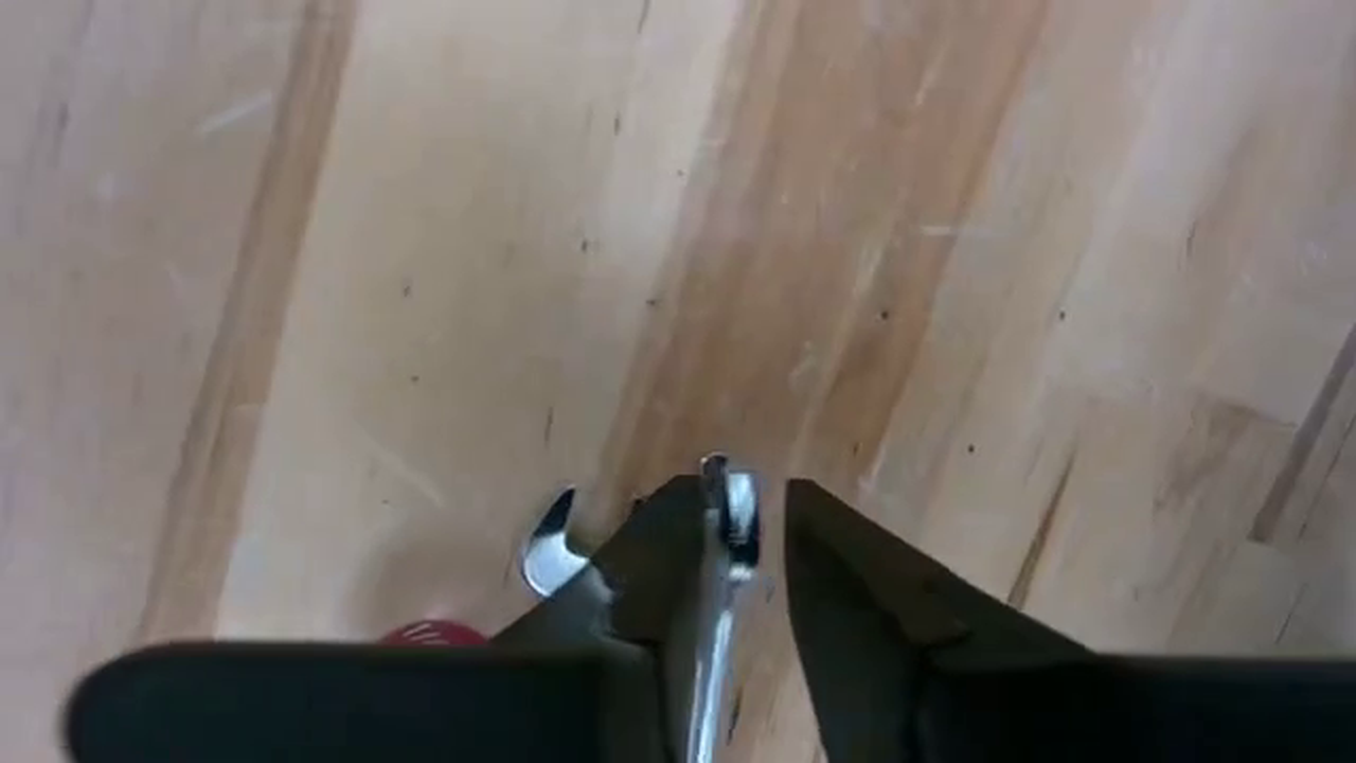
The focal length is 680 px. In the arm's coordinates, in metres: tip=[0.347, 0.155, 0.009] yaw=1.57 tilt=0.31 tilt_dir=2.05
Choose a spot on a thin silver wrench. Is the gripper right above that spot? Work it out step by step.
Thin silver wrench: pixel (721, 528)
Spot straight below the gripper: (737, 490)
Error right in the image ≈ -0.003 m
Error up in the image ≈ -0.006 m
Image right, in the arm's axes = (cos(yaw), sin(yaw)) = (cos(1.57), sin(1.57)) = (0.001, 1.000)
Image up, in the arm's axes = (-sin(yaw), cos(yaw)) = (-1.000, 0.001)
Move = error right × image right + error up × image up = -0.003 × (0.001, 1.000) + (-0.006) × (-1.000, 0.001) = (0.006, -0.003) m
Goal = tip + move = (0.347, 0.155) + (0.006, -0.003) = (0.353, 0.152) m
Length of the move = √(0.006² + (-0.003)²) = 0.007 m
Lined up (within 0.02 m)? 0.007 < 0.02, so yes
